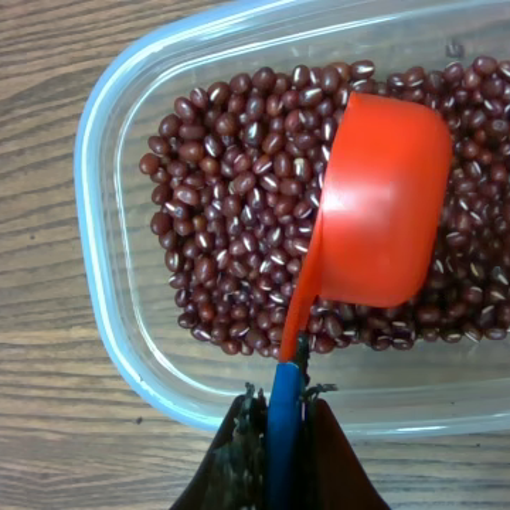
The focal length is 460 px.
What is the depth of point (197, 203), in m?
0.150
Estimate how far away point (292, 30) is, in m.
0.186
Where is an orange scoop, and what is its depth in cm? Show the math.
Pixel: (388, 167)
Edges: (316, 223), (429, 254)
Size in the image = sqrt((429 - 316)^2 + (254 - 223)^2) = 117 px
Physical size ≈ 3.1 cm
Distance from the camera = focal length * physical size / size in the image = 460 * 3.1 / 117 = 12.2 cm
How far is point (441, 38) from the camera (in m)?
0.177
